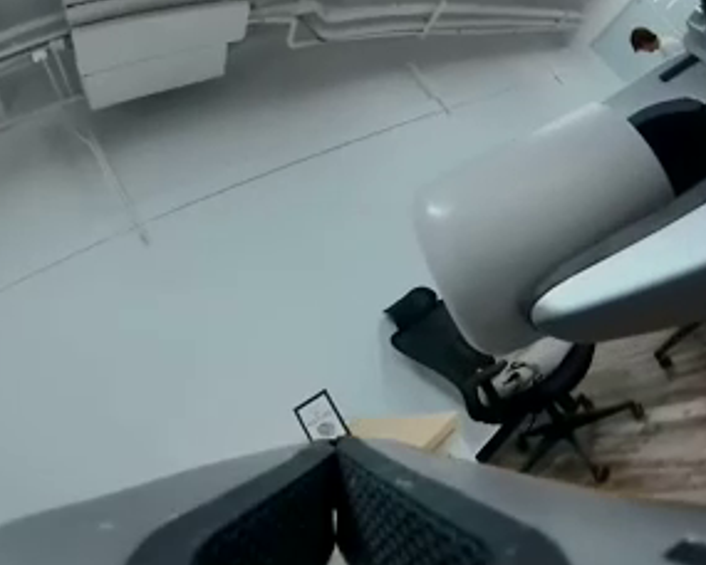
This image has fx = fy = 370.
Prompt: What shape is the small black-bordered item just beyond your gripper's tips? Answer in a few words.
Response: Rectangular

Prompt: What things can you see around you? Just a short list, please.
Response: Office chair, framed sign, white robot arm part, pipes, person

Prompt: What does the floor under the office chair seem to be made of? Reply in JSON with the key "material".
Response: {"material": "wood or wood-look planks"}

Prompt: Which is at a greater distance from the camera, point column 509, row 390 or the spot seen at column 575, row 206? Return JSON.
Response: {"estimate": "point column 509, row 390"}

Prompt: At what distance from the camera does point column 600, row 179 appear? Give it in centimeters. Return JSON.
Response: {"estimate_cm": 11.8}

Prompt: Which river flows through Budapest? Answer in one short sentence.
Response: The Danube flows through Budapest.

